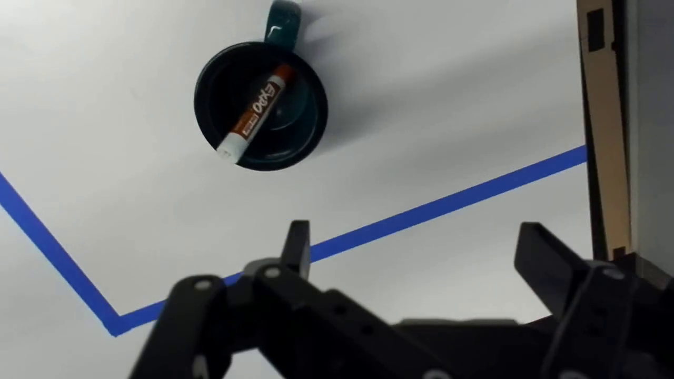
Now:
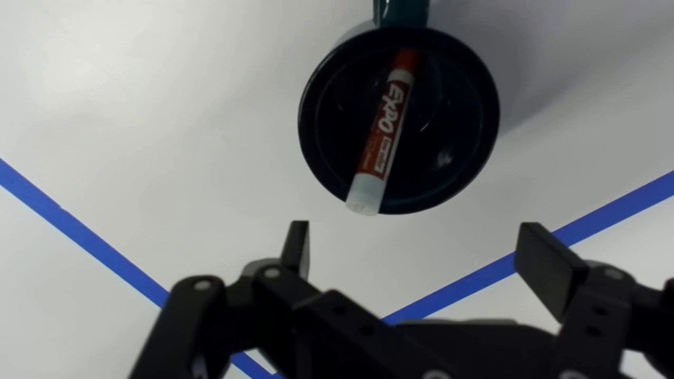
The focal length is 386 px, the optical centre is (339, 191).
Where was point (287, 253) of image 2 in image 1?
on the gripper
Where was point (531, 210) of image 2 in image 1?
[356, 205]
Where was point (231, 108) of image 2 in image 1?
[145, 70]
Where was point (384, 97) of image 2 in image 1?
[261, 90]
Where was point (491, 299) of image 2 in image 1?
[319, 273]
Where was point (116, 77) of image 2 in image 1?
[48, 16]
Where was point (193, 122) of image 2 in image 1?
[108, 72]
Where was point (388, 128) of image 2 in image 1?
[258, 110]
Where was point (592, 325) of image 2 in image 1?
on the gripper
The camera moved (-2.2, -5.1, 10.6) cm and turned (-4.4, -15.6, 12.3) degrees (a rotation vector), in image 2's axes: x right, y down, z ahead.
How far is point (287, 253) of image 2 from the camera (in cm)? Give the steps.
Match in image 1: it moves with the camera, so can't triangulate
Estimated depth ~ 12.9 cm
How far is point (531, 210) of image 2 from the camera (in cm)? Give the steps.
Match in image 1: (356, 205)
Lens distortion: small
With the camera's turn undone = (356, 205) rotated by (4.4, 15.6, -12.3) degrees = (464, 159)
Parallax in x = 464 - 531 = -67 px
Pixels from centre = 464 - 339 = 125 px
Depth = (focal length * move right - pixels from centre * move ahead) / parallax = (386 * (-2.2) - 125 * 10.6) / (-67) = (-849.2 - 1325) / (-67) = -2174.2 / (-67) = 32.5 cm
